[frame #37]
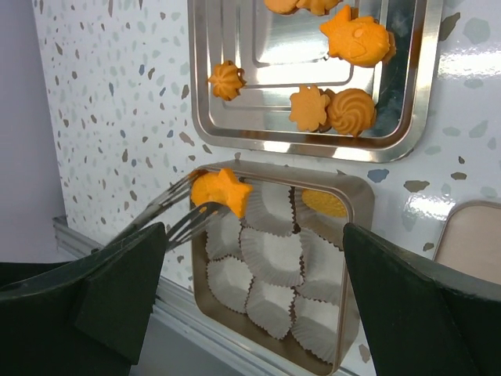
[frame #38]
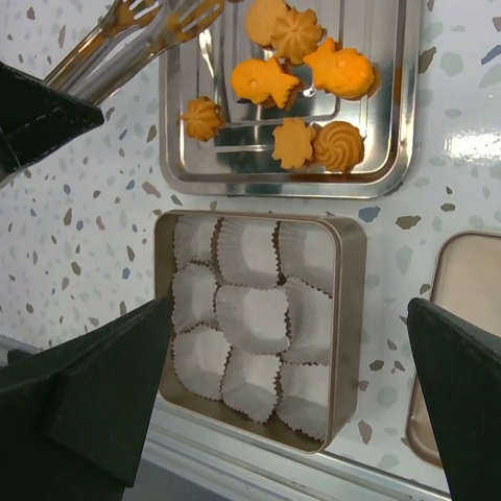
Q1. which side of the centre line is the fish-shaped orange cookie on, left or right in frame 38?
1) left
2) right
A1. 2

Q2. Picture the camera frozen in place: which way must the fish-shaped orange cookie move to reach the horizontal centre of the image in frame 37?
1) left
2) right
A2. 1

